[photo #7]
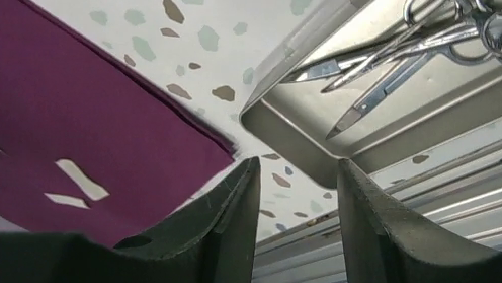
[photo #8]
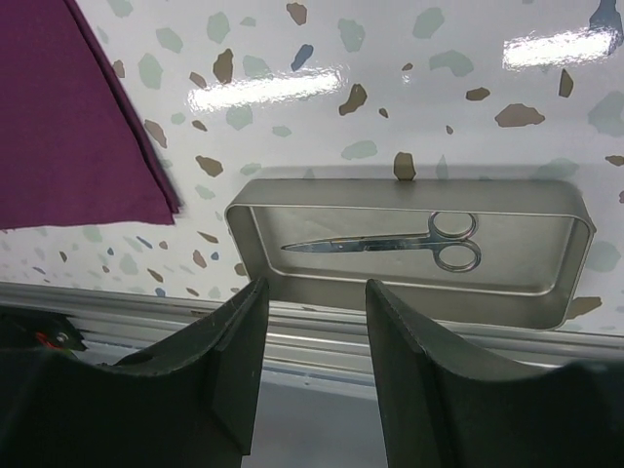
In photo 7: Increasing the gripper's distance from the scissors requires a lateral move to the left.
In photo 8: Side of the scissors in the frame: right.
